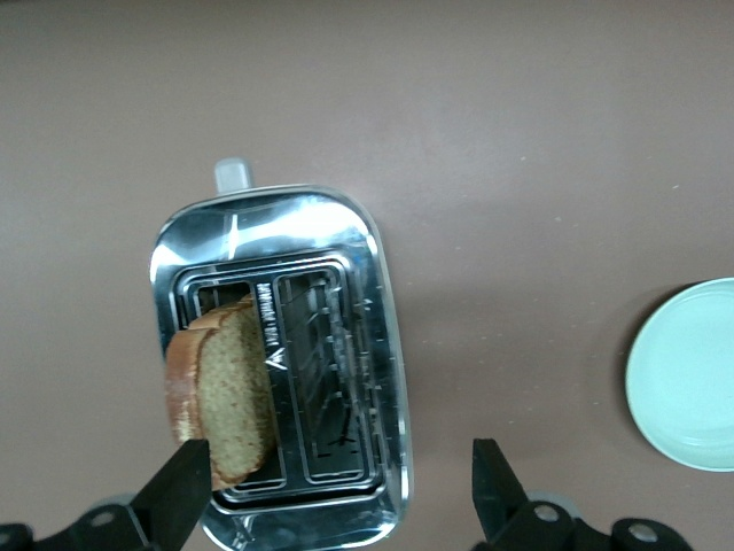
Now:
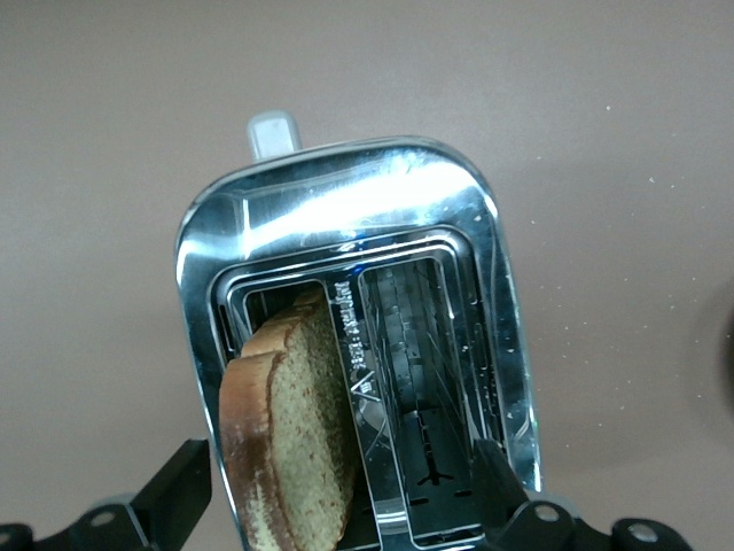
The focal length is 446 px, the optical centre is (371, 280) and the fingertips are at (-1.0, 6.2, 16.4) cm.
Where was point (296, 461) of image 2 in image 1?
[218, 403]
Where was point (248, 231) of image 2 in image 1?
[200, 244]
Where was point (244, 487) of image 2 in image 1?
[176, 411]
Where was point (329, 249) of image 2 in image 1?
[255, 261]
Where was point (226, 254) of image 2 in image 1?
[185, 259]
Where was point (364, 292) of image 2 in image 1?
[278, 291]
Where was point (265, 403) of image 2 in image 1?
[195, 358]
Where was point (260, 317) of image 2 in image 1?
[211, 306]
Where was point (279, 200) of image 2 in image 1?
[222, 224]
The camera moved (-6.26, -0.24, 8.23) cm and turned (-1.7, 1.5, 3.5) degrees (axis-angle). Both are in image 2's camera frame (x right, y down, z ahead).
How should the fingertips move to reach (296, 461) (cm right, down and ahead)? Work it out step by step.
In image 1: (218, 403)
Lens distortion: small
Corrected for the turn = (218, 403) rotated by (1.7, -1.5, -3.5) degrees = (214, 399)
Parallax in x = 214 - 296 = -82 px
Pixels from centre = 214 - 371 = -157 px
Depth = (focal length * move right - pixels from centre * move ahead) / parallax = (446 * (-6.26) - (-157) * 8.23) / (-82) = (-2791.96 - (-1292.11)) / (-82) = -1499.85 / (-82) = 18.3 cm
Right of the camera = (x - centre x) * depth / focal length = (296 - 371) * 18.3 / 446 = -3.1 cm
Down from the camera = (y - centre y) * depth / focal length = (461 - 280) * 18.3 / 446 = 7.4 cm
From the fingertips = (right, down, depth) - fingertips = (-3.1, 7.4, 18.3) - (-1.0, 6.2, 16.4) = (-2.1, 1.2, 1.9) cm
Would the fingertips close on that exact spot? no
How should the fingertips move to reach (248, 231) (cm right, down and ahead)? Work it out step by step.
In image 1: (200, 244)
Lens distortion: small
Corrected for the turn = (200, 244) rotated by (1.7, -1.5, -3.5) degrees = (184, 241)
Parallax in x = 184 - 248 = -64 px
Pixels from centre = 184 - 371 = -187 px
Depth = (focal length * move right - pixels from centre * move ahead) / parallax = (446 * (-6.26) - (-187) * 8.23) / (-64) = (-2791.96 - (-1539.01)) / (-64) = -1252.95 / (-64) = 19.6 cm
Right of the camera = (x - centre x) * depth / focal length = (248 - 371) * 19.6 / 446 = -5.4 cm
Down from the camera = (y - centre y) * depth / focal length = (231 - 280) * 19.6 / 446 = -2.2 cm
From the fingertips = (right, down, depth) - fingertips = (-5.4, -2.2, 19.6) - (-1.0, 6.2, 16.4) = (-4.4, -8.4, 3.2) cm
Would the fingertips close on that exact spot? no
